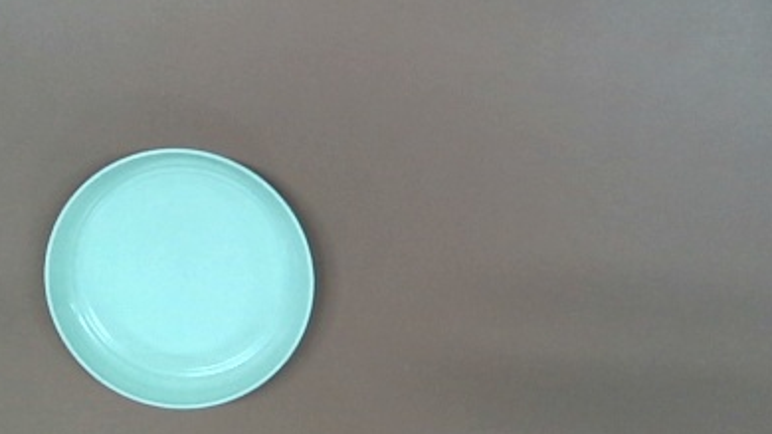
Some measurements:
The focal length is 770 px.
**Question:** Let's figure out how wide the blue plate is. Answer in mm. No need to be exact.
**Answer:** Around 198 mm.

**Question:** Range to the blue plate (mm)? No need to be exact.
**Answer:** Around 584 mm.

